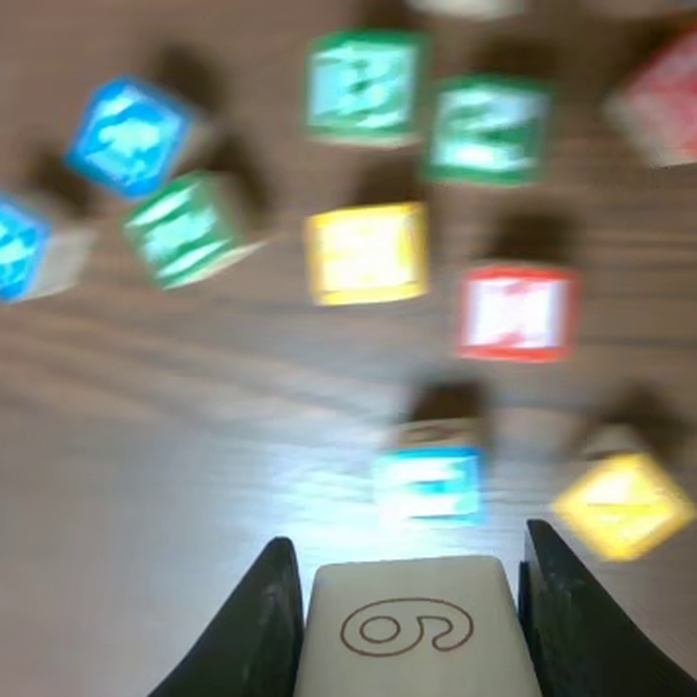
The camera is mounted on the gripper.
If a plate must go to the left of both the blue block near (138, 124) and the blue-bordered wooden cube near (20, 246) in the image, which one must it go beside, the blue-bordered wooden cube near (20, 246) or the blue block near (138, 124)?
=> the blue-bordered wooden cube
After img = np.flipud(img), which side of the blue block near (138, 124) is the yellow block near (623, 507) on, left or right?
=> right
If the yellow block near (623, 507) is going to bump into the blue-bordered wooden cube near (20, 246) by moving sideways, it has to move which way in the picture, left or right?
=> left
